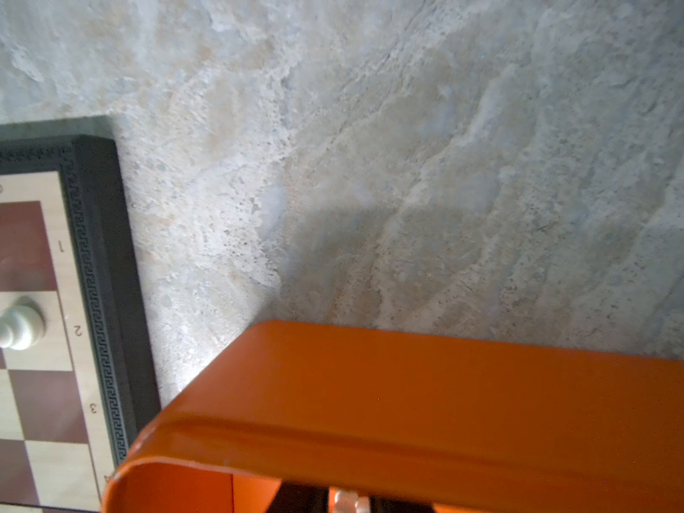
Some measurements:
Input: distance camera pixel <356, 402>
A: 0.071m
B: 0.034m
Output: A
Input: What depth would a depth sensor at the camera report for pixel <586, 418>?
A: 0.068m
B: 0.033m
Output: A
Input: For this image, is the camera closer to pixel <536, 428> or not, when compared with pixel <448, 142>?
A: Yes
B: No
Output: A
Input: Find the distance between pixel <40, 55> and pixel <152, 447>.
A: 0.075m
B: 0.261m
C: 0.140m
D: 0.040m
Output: C
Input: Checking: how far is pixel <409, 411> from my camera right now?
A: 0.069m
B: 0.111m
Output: A
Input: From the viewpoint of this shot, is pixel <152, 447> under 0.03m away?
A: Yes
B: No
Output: B
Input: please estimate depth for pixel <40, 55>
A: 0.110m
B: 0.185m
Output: A
